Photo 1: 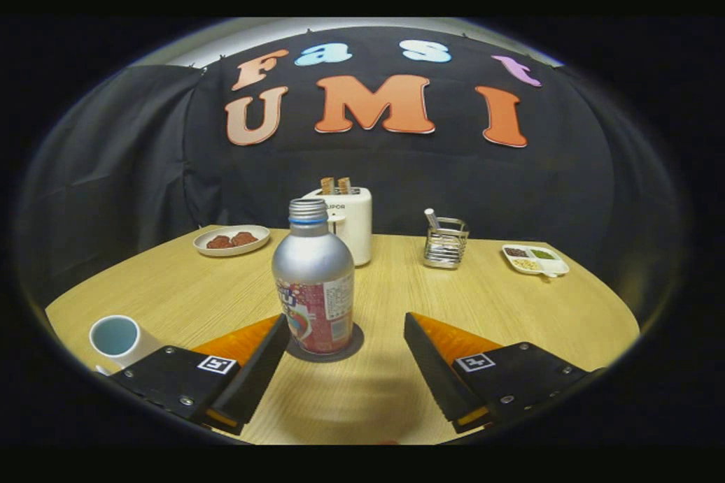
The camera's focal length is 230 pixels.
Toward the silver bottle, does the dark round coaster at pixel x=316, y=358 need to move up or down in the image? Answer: Up.
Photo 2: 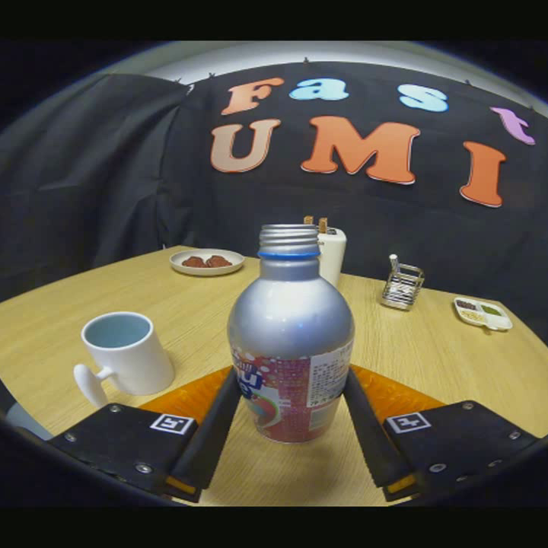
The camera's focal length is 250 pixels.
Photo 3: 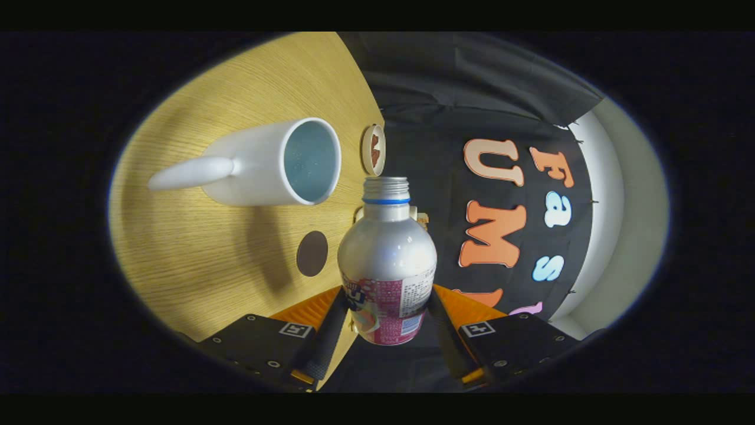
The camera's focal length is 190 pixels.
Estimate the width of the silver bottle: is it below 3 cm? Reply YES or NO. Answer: NO.
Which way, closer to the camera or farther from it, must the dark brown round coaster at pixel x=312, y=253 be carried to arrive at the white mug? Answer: Closer.
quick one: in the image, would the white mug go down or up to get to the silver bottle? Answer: Down.
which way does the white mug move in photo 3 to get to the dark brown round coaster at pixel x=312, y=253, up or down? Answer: Down.
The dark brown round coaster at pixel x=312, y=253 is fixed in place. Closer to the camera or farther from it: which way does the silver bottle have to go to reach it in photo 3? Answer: Farther.
